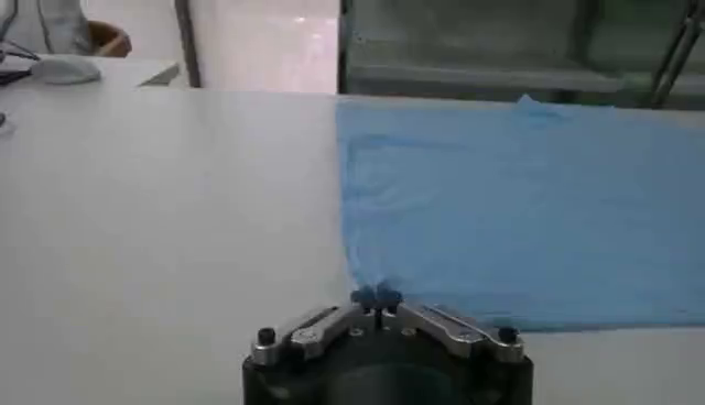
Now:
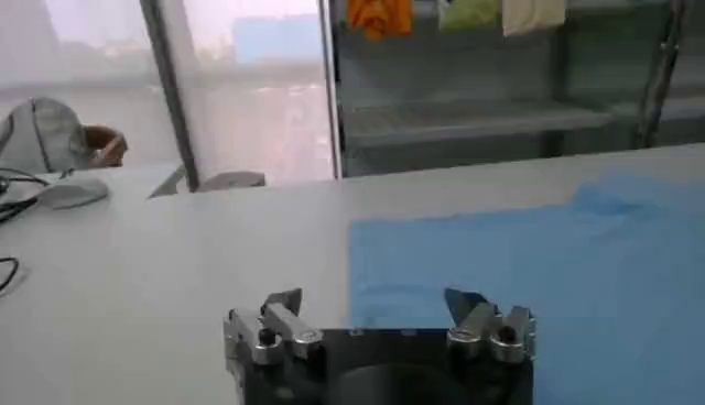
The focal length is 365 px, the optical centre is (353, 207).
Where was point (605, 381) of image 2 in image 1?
[486, 262]
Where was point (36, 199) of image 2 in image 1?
[30, 72]
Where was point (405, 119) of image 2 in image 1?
[412, 58]
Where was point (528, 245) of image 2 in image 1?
[473, 166]
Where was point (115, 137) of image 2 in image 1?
[118, 35]
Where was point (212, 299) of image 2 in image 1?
[175, 168]
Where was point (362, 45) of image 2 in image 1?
out of view
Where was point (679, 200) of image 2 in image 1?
[632, 152]
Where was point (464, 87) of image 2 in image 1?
[480, 34]
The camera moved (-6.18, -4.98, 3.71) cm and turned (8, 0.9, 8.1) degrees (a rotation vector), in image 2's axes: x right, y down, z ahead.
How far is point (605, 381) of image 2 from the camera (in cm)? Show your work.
In image 1: (486, 262)
Lens distortion: small
Without the rotation = (486, 262) rotated by (-8, -0.9, -8.1) degrees = (493, 295)
Shift in x = 493 - 605 = -112 px
Pixels from centre = 493 - 353 = 140 px
Depth = (focal length * move right - pixels from centre * move ahead) / shift = (365 * (-6.18) - 140 * 3.71) / (-112) = (-2255.7 - 519.4) / (-112) = -2775.1 / (-112) = 24.8 cm
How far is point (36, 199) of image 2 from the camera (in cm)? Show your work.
In image 1: (30, 72)
Lens distortion: small
Without the rotation = (30, 72) rotated by (-8, -0.9, -8.1) degrees = (18, 171)
Shift in y = 171 - 199 = -28 px
Pixels from centre = 171 - 207 = -36 px
Depth = (focal length * move down - pixels from centre * move ahead) / shift = (365 * (-4.98) - (-36) * 3.71) / (-28) = (-1817.7 - (-133.56)) / (-28) = -1684.14 / (-28) = 60.1 cm
